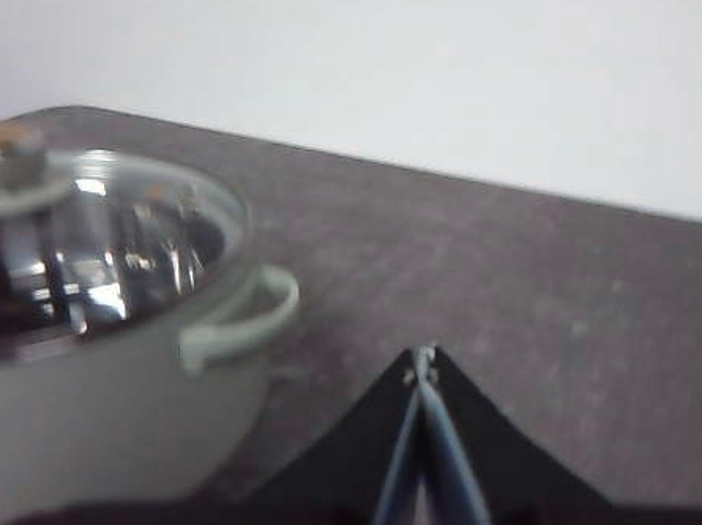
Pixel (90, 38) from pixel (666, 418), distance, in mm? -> Best guess: 917 mm.
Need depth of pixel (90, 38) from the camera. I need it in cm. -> 103.9 cm or so.
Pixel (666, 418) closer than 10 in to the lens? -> nope
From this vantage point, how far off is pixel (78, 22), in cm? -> Roughly 103.6 cm from the viewpoint.
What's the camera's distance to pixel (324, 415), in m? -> Pixel (324, 415) sits about 0.475 m away.
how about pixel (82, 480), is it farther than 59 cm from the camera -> nope
